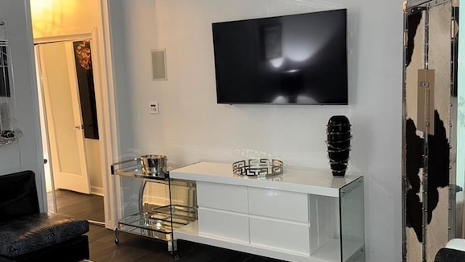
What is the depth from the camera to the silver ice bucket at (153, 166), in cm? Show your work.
Edges: (140, 164), (167, 164)
True size across the line of sight ≈ 22.4 cm
Size in pixels = 167 - 140 = 27 px
Focal length ≈ 480 px
Depth = focal length · true size / size in pixels = 480 · 22.4 / 27 = 398.2 cm
